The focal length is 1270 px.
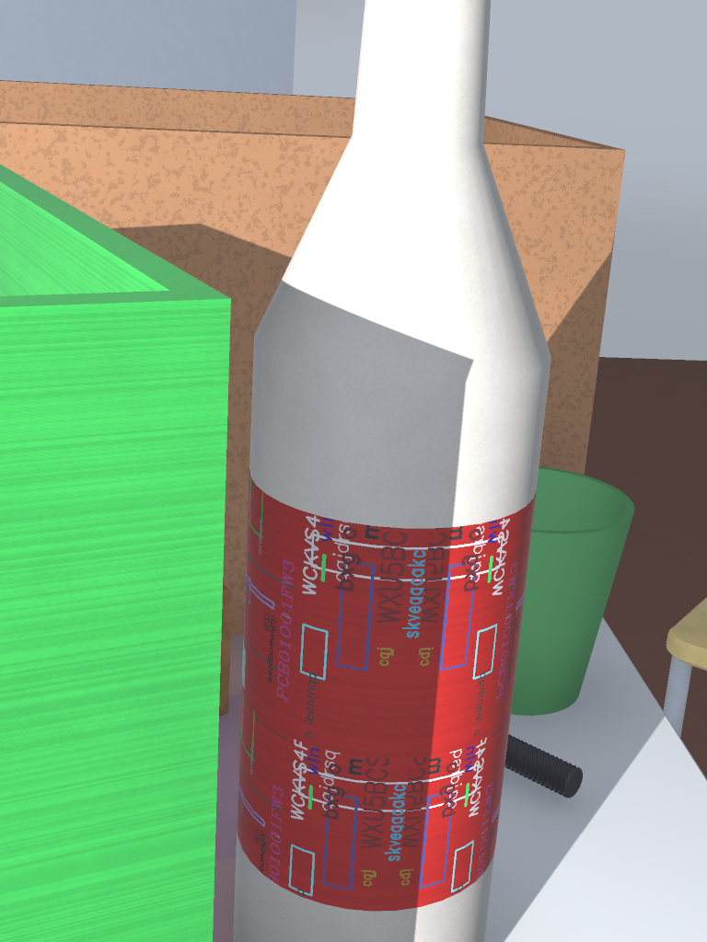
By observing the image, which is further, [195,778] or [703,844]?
[703,844]

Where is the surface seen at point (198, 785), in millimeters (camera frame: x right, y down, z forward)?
(-28, 57, 229)

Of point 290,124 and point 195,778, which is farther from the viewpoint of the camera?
point 290,124

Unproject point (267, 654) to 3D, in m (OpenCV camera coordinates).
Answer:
(-0.022, 0.048, 0.330)

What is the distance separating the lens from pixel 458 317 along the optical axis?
294 millimetres

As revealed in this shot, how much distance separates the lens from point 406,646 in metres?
0.313

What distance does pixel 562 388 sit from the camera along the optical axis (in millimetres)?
569

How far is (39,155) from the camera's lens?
0.486 metres

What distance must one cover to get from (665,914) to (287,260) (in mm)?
285

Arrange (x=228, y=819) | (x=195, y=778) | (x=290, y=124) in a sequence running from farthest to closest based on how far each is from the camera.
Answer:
(x=290, y=124) > (x=228, y=819) > (x=195, y=778)

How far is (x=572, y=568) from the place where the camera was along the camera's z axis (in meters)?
0.491

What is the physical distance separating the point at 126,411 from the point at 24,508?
22mm

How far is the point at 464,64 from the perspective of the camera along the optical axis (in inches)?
11.50

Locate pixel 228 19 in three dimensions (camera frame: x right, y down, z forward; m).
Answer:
(-0.520, -1.882, 5.300)

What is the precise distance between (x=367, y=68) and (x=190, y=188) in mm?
218

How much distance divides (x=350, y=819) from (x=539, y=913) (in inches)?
4.25

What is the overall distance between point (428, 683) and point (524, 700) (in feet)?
0.690

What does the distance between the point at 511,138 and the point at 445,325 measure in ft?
1.259

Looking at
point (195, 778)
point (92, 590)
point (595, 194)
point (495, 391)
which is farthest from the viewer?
point (595, 194)

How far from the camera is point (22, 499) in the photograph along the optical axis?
0.197 metres

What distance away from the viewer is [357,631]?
1.025 ft

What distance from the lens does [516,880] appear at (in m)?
0.419
